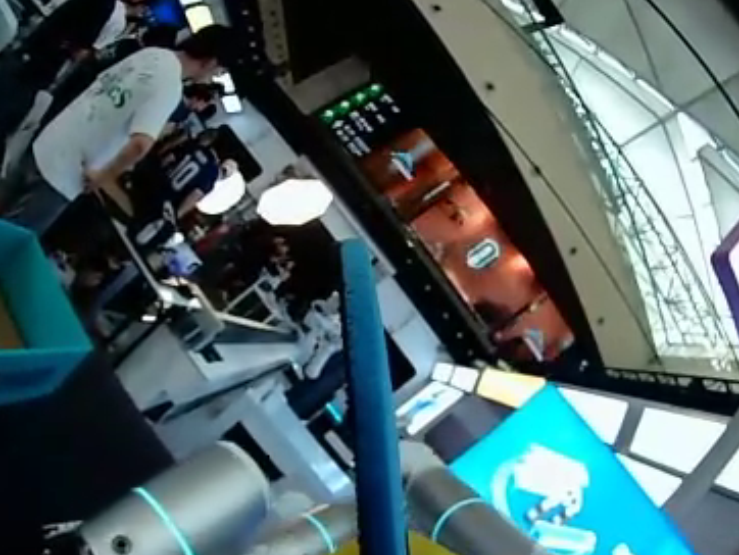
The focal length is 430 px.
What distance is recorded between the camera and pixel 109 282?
8.129 ft

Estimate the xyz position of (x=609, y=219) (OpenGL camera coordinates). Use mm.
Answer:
(3242, 939, -5281)

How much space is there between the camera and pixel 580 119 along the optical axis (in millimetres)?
4992

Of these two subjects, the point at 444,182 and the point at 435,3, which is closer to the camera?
the point at 435,3

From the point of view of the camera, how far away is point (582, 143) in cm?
518.4

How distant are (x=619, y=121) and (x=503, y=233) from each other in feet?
8.275

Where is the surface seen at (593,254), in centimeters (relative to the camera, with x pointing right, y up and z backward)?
(315.8, 45.3, -561.0)

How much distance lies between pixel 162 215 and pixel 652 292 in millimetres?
5622

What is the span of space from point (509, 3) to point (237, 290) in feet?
18.102

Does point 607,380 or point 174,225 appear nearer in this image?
point 174,225

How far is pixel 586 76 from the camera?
4492 mm

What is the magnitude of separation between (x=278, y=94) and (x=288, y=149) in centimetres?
103.8

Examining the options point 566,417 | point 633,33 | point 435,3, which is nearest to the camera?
point 566,417

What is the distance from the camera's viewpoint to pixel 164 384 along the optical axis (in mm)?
2408

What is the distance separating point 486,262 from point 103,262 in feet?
16.862

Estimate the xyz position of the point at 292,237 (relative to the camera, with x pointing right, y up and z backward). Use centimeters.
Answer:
(-111.9, 60.5, -629.7)

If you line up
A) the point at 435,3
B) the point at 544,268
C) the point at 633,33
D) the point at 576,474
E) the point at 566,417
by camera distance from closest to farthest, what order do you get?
the point at 576,474 < the point at 566,417 < the point at 633,33 < the point at 435,3 < the point at 544,268

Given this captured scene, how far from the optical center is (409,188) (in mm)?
6341

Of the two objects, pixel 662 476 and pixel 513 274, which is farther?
pixel 513 274

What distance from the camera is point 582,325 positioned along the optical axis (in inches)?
235.43

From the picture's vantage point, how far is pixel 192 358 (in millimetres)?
2443

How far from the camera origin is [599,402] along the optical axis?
3.887m

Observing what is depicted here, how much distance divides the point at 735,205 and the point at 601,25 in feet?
8.105
